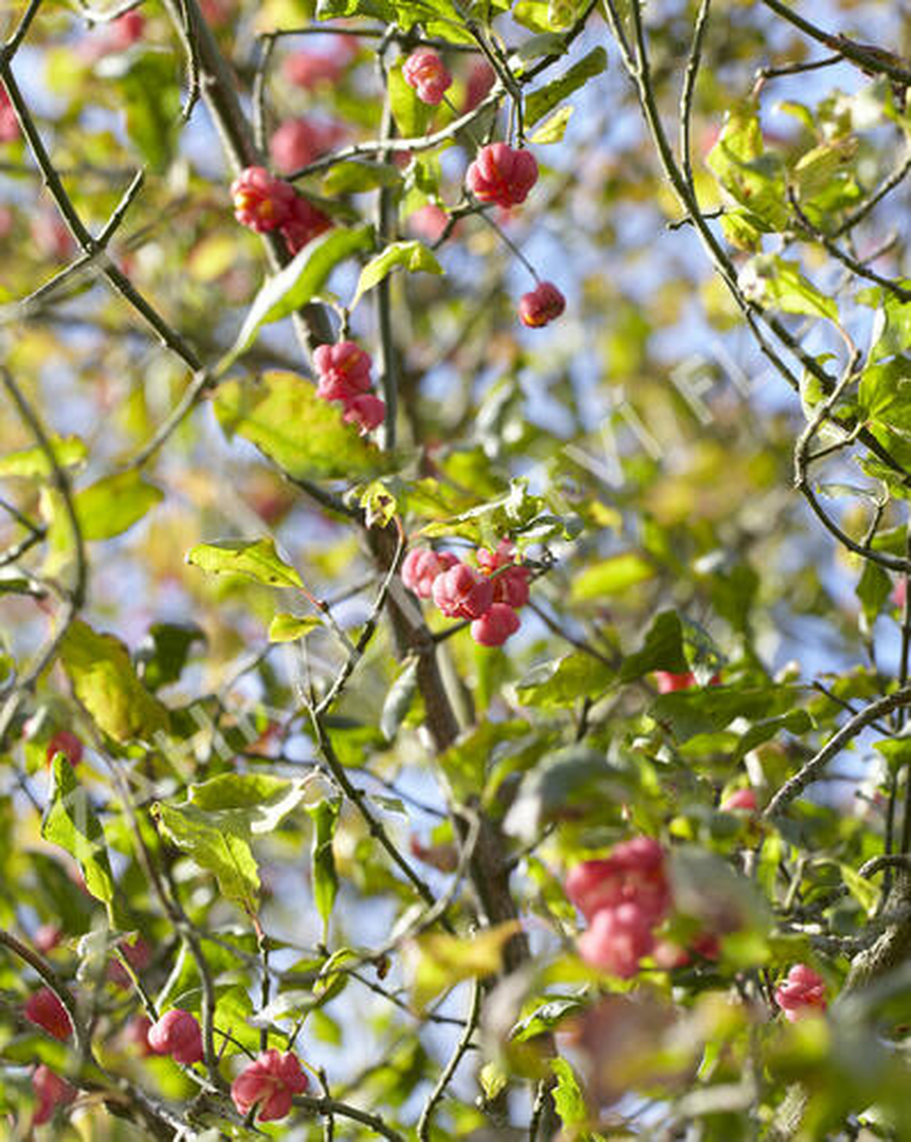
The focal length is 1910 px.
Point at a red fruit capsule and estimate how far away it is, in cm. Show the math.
Position in the image: (268, 1086)
Edge pixels: (238, 1108), (297, 1063)
Apparent size = √((297 − 238)² + (1108 − 1063)²) = 74 px
Actual size ≈ 1.3 cm
Distance = focal length × actual size / apparent size = 1910 × 1.3 / 74 = 33.6 cm
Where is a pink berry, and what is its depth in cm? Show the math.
Position in the image: (624, 880)
Edge pixels: (567, 889), (665, 873)
Apparent size = √((665 − 567)² + (889 − 873)²) = 99 px
Actual size ≈ 1.5 cm
Distance = focal length × actual size / apparent size = 1910 × 1.5 / 99 = 28.9 cm
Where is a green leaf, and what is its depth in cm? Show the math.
Position in the image: (297, 428)
Edge pixels: (218, 389), (389, 469)
Apparent size = √((389 − 218)² + (469 − 389)²) = 189 px
Actual size ≈ 3.3 cm
Distance = focal length × actual size / apparent size = 1910 × 3.3 / 189 = 33.3 cm
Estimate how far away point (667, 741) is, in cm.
36.3
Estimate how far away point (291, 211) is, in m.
0.439
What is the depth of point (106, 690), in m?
0.431
